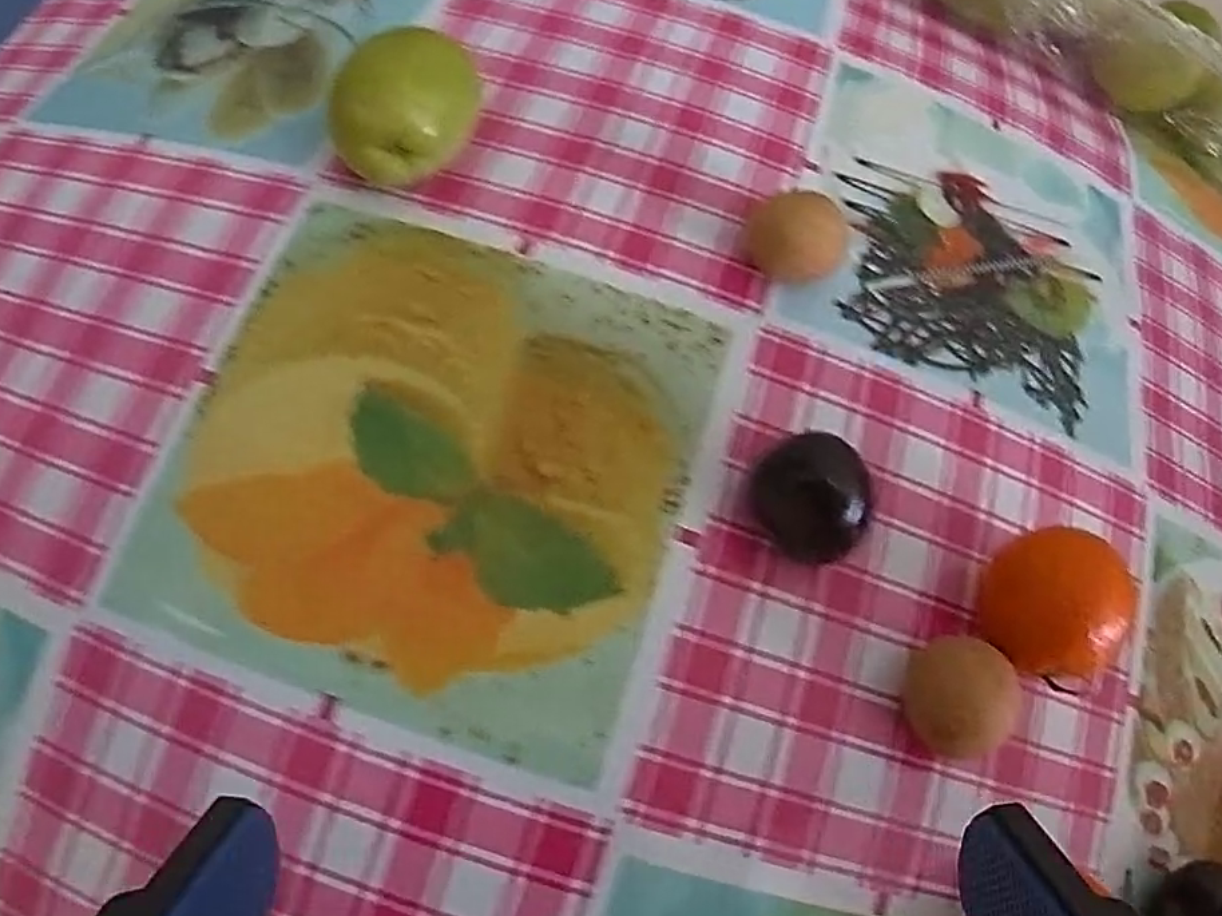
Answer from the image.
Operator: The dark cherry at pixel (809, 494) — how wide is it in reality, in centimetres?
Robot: 2.4 centimetres
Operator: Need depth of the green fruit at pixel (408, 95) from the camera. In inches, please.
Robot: 6.4 inches
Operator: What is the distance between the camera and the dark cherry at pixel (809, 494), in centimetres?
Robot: 15.8 centimetres
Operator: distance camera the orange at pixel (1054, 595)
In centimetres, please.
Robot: 15.1 centimetres
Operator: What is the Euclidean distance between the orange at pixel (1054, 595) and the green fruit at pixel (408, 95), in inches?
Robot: 7.0 inches
